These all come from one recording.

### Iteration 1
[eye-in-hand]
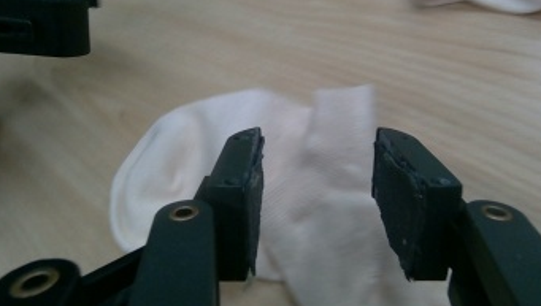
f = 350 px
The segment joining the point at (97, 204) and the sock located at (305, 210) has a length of 10 cm.

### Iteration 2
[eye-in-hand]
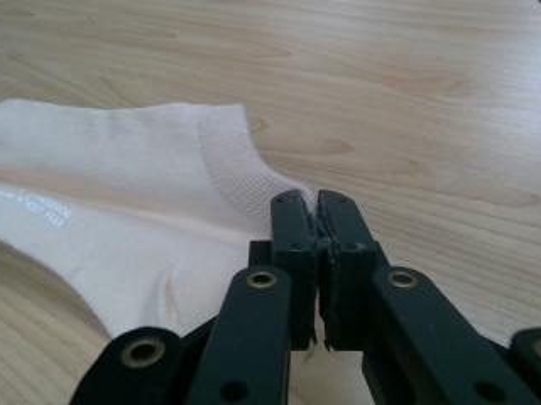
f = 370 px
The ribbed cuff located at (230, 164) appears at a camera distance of 15 cm.
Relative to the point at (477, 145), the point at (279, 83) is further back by 5 cm.
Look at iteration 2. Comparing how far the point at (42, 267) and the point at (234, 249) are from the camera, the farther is the point at (42, 267).
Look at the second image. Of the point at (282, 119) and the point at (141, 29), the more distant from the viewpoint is the point at (141, 29).
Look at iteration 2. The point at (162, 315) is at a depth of 13 cm.
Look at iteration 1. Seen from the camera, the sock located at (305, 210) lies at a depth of 14 cm.
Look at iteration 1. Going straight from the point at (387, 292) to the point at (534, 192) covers 7 cm.
